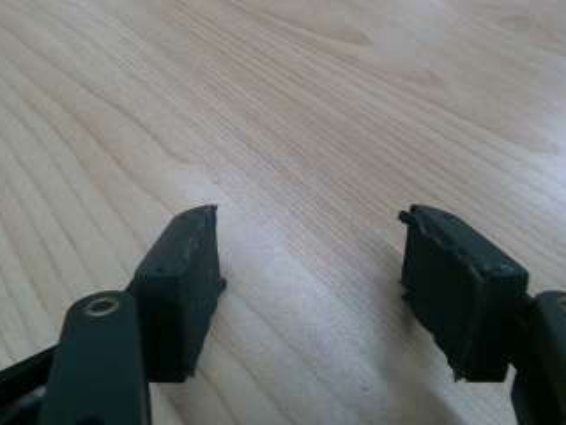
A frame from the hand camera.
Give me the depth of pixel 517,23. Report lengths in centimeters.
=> From where the picture was taken, pixel 517,23 is about 17 centimeters away.
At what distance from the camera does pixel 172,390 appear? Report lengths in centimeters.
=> Looking through the camera, pixel 172,390 is about 9 centimeters away.
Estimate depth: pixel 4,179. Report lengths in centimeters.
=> Pixel 4,179 has a depth from the camera of 13 centimeters.
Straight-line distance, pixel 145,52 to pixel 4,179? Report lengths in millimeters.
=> The Euclidean distance from pixel 145,52 to pixel 4,179 measures 75 millimeters.
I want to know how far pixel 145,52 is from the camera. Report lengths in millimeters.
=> In camera coordinates, pixel 145,52 has a depth of 161 millimeters.
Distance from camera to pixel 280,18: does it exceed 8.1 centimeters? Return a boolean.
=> true
